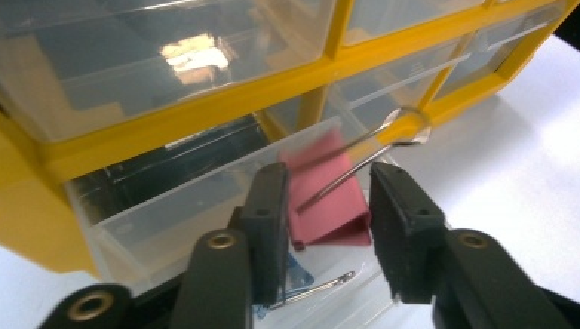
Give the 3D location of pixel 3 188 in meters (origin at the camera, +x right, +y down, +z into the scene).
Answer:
(-0.082, 0.007, 0.094)

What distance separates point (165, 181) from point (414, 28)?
7.04 inches

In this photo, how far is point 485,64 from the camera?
0.944 ft

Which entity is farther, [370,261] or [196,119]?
[370,261]

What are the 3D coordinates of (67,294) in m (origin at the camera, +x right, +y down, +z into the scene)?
(-0.130, 0.076, 0.189)

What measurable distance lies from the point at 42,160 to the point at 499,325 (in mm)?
124

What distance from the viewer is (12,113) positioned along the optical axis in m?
0.09

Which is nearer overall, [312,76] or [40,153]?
[40,153]

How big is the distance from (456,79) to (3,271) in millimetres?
350

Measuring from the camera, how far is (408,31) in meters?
0.17

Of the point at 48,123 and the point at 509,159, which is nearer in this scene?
the point at 48,123

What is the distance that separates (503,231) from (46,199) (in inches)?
11.36

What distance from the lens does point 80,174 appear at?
0.11 m

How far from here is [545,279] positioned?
23.0cm

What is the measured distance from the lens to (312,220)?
93 mm

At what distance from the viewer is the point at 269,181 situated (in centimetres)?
9.3

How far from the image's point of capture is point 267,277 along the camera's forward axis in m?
0.08
